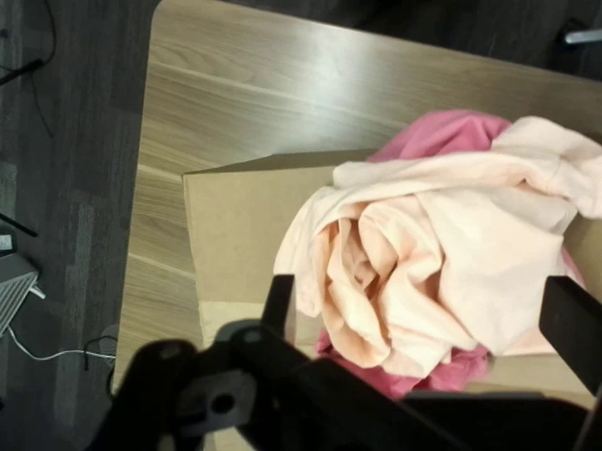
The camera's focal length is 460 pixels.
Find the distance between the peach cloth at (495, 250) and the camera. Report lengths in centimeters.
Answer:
Maybe 31.2 centimeters.
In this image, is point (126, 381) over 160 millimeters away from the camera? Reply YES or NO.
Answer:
NO.
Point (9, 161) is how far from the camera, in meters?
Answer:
Roughly 1.803 meters.
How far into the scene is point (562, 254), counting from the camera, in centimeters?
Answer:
Depth: 34.3 centimeters.
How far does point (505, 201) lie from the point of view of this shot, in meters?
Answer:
0.314 meters or so.
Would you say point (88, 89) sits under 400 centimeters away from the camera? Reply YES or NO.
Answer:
YES.
